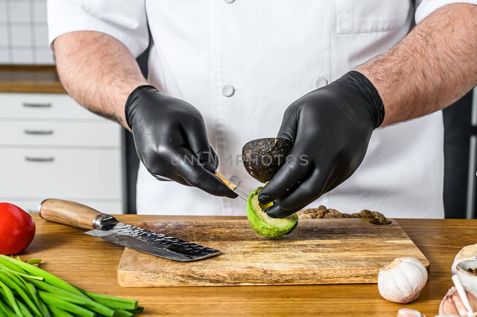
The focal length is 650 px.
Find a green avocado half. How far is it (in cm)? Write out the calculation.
Position in the image: (266, 220)
Opposite edges: (246, 203), (289, 233)
Apparent size = sqrt((289 - 246)^2 + (233 - 203)^2) = 52 px
True size: about 7.5 cm
Depth = focal length * true size / apparent size = 650 * 7.5 / 52 = 93.8 cm
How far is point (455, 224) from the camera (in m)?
1.06
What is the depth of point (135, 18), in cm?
118.6
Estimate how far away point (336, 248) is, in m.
0.93
